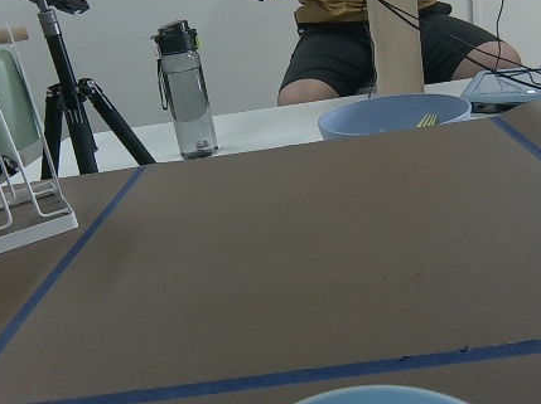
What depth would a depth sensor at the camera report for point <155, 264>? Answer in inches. It's roughly 17.3 inches from the lens.
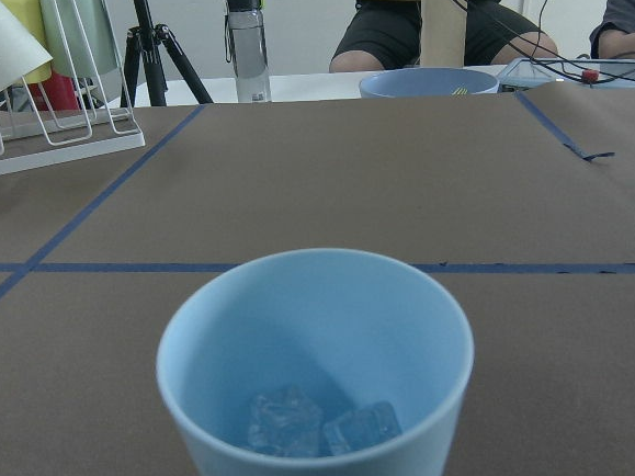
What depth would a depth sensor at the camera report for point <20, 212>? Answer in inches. It's roughly 16.2 inches from the lens.
